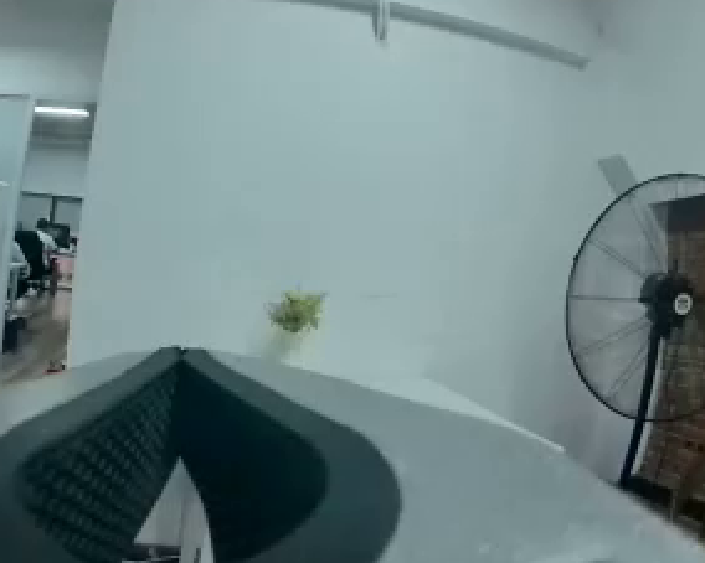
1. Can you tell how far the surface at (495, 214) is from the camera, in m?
approx. 1.52 m
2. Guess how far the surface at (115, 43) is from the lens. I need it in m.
approx. 0.87 m
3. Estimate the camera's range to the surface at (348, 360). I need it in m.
approx. 1.32 m
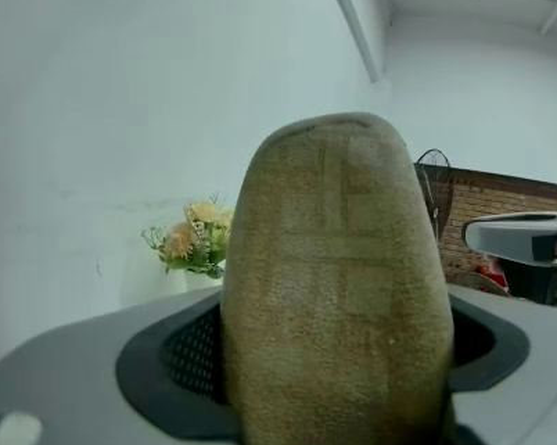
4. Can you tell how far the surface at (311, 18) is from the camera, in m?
approx. 0.56 m
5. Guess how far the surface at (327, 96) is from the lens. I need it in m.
approx. 0.83 m
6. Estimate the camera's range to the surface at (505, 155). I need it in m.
approx. 0.99 m
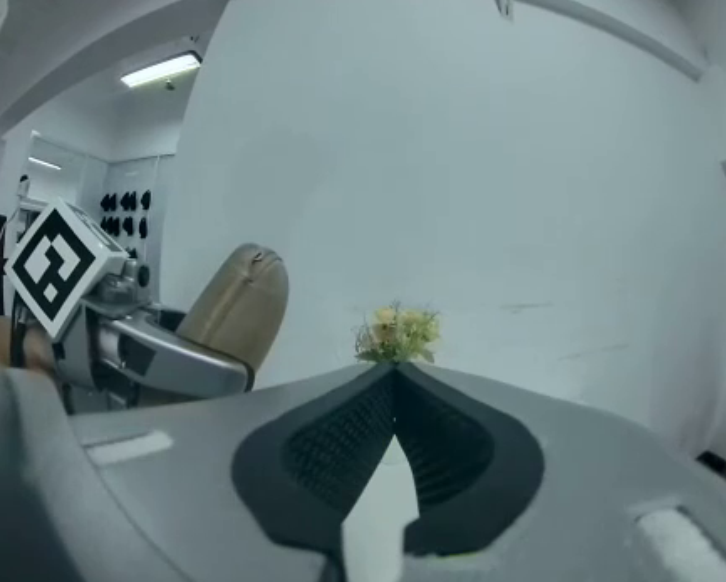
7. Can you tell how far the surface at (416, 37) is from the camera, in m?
approx. 0.48 m
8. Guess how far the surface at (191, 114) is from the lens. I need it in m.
approx. 0.57 m
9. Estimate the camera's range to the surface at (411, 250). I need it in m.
approx. 0.55 m
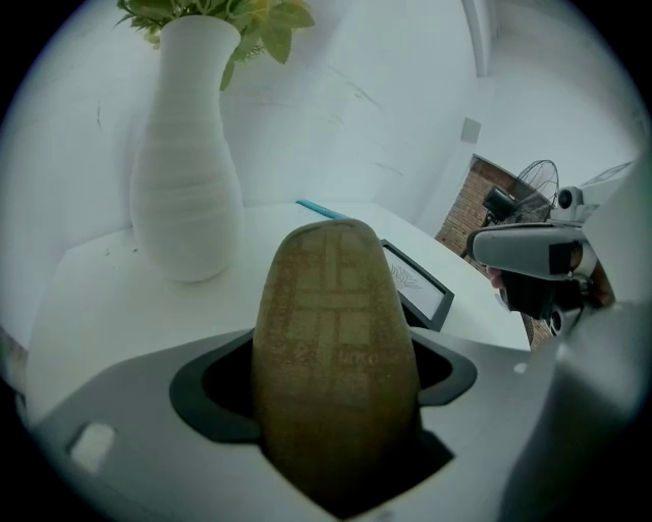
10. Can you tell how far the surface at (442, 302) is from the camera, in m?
approx. 0.17 m
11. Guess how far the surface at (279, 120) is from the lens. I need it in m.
approx. 0.19 m
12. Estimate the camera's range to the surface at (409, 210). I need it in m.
approx. 0.86 m
